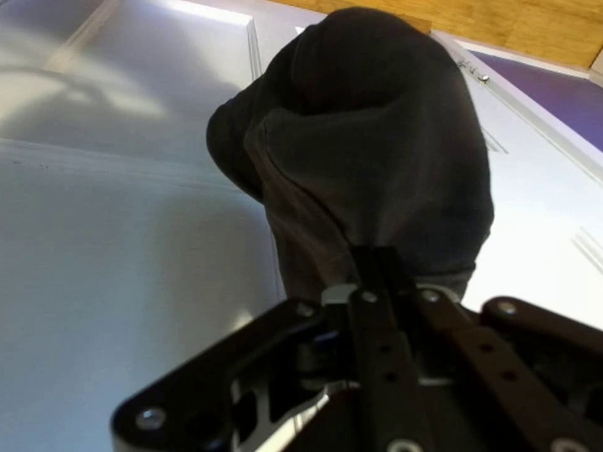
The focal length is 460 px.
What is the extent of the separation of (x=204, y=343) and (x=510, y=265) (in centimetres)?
31.7

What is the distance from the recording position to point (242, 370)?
97mm

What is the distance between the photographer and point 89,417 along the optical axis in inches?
10.12

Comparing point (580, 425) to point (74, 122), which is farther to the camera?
point (74, 122)

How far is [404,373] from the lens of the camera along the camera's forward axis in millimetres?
91

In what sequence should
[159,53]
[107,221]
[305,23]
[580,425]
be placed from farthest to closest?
[305,23], [159,53], [107,221], [580,425]

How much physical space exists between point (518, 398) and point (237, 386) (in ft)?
0.174

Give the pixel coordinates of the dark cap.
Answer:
(374, 164)

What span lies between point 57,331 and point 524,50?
1.442 m

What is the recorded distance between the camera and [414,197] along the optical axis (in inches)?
6.83

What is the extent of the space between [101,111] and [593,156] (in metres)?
0.692

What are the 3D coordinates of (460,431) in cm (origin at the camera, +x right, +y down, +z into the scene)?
(2.9, 3.7, 8.4)

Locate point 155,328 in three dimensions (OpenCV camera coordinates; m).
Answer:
(-0.101, 0.071, 0.314)

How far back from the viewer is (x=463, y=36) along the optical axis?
4.277 ft

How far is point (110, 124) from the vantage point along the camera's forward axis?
498 millimetres

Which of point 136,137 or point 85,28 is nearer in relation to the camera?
point 136,137

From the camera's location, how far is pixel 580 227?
55.1 cm

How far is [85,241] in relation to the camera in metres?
0.362
